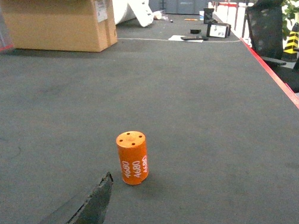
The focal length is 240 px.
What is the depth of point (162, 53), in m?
1.162
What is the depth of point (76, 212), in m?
0.076
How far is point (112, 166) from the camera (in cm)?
43.5
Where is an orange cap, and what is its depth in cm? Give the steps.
Location: (132, 157)
Endpoints: (129, 130), (138, 184)
Span in the image = √((138 − 129)² + (184 − 130)²) = 55 px
True span ≈ 9.0 cm
Distance from the camera = focal length × true span ÷ span in the image = 240 × 9.0 ÷ 55 = 39.3 cm
